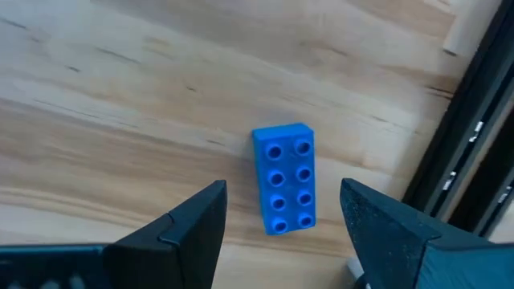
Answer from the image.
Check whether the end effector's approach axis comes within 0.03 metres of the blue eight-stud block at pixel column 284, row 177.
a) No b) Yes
b) Yes
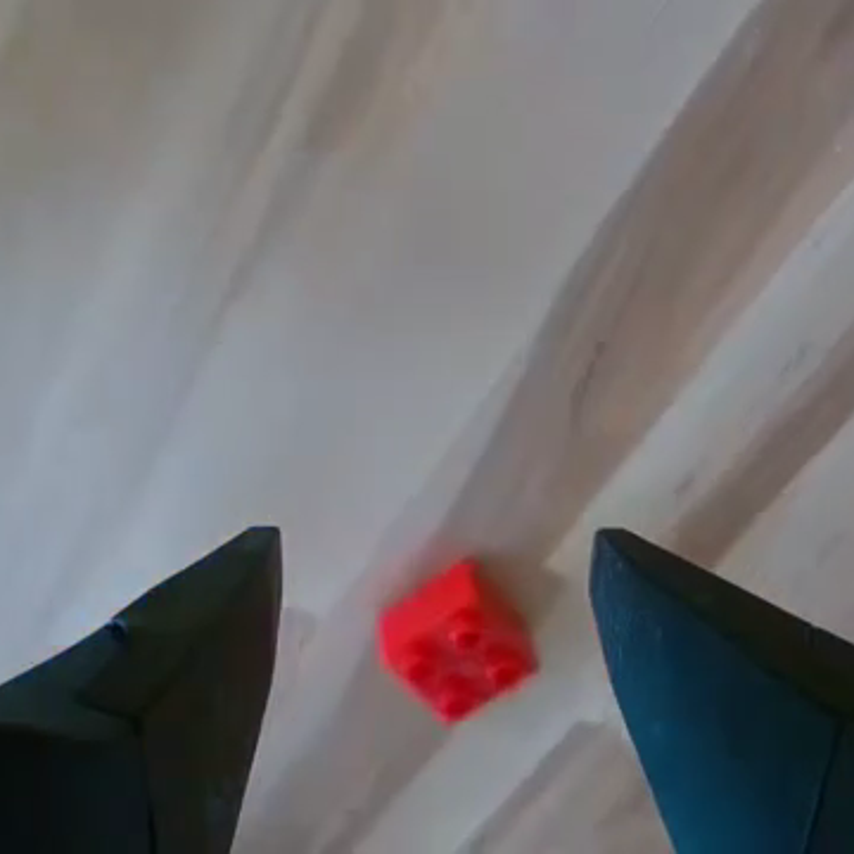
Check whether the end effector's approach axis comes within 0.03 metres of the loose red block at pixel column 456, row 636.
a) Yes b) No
b) No
